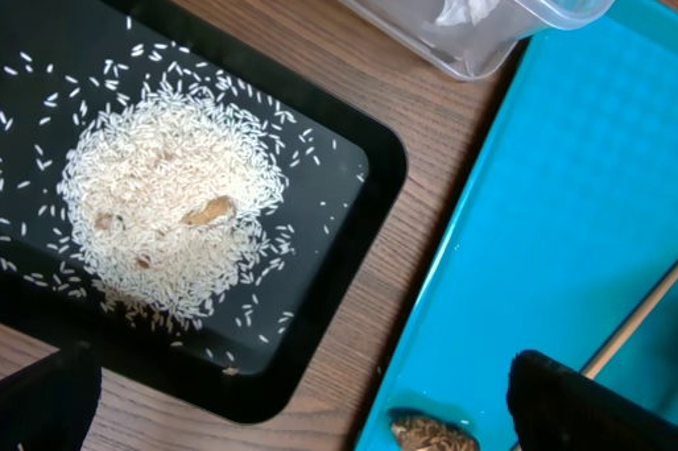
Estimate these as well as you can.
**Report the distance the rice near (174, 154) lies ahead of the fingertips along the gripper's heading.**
Close to 0.168 m.

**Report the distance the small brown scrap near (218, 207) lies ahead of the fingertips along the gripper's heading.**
Close to 0.158 m.

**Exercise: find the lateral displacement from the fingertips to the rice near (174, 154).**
For the rice near (174, 154): 0.076 m to the left.

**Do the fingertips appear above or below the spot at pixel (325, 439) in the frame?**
The fingertips appear above the spot at pixel (325, 439) in the frame.

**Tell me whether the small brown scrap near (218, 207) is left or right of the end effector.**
Left, no doubt.

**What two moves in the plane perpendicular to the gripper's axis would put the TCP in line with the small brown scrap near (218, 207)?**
To center the small brown scrap near (218, 207) on the tool axis, the gripper moves 0.051 m to the left and 0.035 m down.

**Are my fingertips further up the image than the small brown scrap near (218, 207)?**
No.

